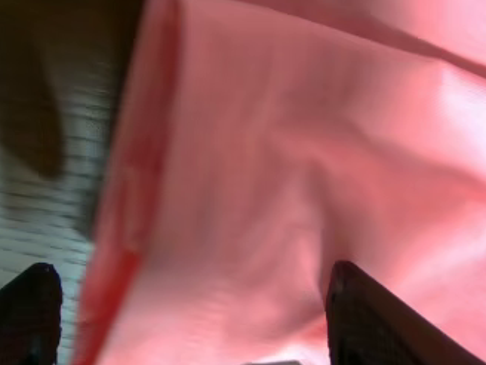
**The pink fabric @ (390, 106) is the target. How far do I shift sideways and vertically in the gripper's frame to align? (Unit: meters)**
Move the gripper 0.050 m right and 0.023 m up.

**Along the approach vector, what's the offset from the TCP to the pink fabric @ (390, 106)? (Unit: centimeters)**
3.5 cm in the pointing direction.

